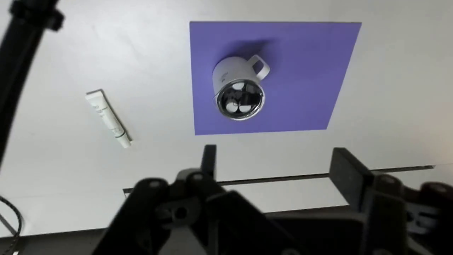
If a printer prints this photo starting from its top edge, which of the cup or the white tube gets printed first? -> The cup.
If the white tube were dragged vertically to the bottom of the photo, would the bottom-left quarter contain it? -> Yes.
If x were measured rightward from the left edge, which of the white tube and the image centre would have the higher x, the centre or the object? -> The centre.
